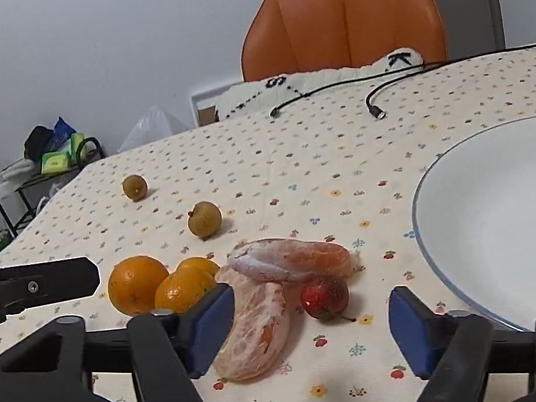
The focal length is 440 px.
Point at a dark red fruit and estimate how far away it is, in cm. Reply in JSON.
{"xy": [325, 297], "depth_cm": 21.8}
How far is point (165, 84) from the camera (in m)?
1.796
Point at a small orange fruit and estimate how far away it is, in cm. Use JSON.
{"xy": [135, 278], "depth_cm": 25.0}
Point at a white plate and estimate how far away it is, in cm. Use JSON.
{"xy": [535, 218], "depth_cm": 24.2}
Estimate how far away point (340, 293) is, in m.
0.221
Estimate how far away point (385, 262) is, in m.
0.258
